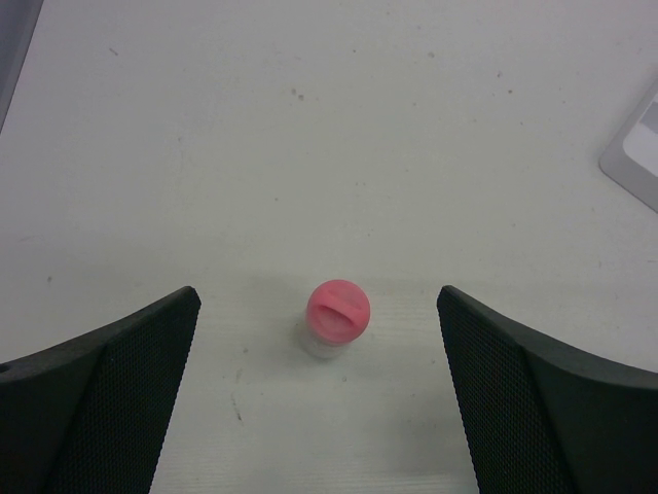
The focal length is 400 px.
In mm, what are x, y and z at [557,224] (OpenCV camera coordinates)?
(245, -28, 438)

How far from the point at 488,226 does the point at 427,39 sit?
25.9 cm

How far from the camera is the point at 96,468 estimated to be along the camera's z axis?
89 mm

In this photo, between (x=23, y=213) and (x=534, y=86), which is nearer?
(x=23, y=213)

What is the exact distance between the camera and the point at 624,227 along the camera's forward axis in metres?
0.447

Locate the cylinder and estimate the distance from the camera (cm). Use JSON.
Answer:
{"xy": [337, 311], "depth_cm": 25.0}

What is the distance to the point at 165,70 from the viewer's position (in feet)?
1.468

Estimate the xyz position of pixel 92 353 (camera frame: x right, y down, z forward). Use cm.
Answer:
(-5.5, 2.3, 8.9)

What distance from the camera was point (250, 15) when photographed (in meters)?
0.486

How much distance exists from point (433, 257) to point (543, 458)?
340 mm

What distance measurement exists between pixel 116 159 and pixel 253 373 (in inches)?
10.13

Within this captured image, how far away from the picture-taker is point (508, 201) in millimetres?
441

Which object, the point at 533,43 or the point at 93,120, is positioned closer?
the point at 93,120

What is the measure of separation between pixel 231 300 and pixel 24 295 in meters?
0.183

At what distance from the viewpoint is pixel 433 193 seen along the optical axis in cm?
43.3

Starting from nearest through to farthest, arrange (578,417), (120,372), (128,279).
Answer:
(578,417), (120,372), (128,279)

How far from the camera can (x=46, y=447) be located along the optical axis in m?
0.074

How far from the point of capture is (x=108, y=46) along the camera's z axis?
17.71 inches
